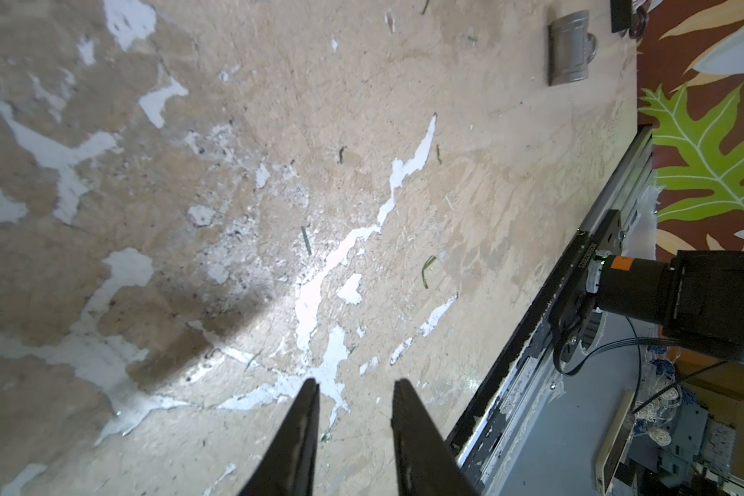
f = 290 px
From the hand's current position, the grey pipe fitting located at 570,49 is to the right.
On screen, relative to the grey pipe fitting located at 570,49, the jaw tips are lower.
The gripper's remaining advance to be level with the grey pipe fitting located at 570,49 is 21.0 centimeters.
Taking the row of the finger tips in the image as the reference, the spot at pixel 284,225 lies above it.
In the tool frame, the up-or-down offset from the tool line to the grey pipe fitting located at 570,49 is 10.6 centimeters up.
